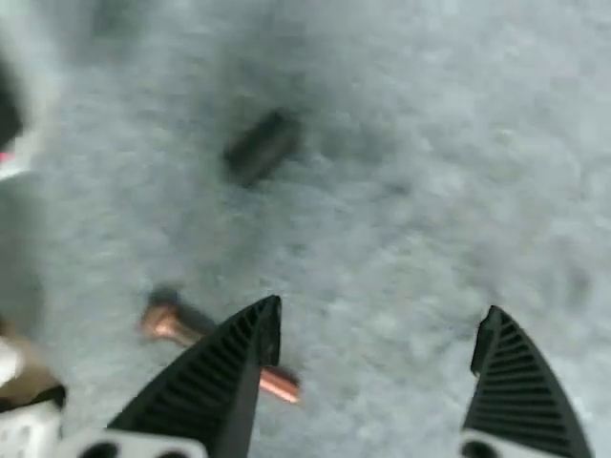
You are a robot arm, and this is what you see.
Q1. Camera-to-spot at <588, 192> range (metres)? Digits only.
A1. 0.194

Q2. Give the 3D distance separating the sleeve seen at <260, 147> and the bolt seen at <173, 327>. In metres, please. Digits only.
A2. 0.086

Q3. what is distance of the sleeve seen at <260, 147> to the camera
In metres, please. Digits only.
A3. 0.186

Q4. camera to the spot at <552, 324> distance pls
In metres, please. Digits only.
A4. 0.191

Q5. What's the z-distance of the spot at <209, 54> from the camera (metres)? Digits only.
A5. 0.204

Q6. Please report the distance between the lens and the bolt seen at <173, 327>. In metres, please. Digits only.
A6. 0.186

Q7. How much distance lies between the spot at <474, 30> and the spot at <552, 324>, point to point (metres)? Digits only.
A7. 0.138

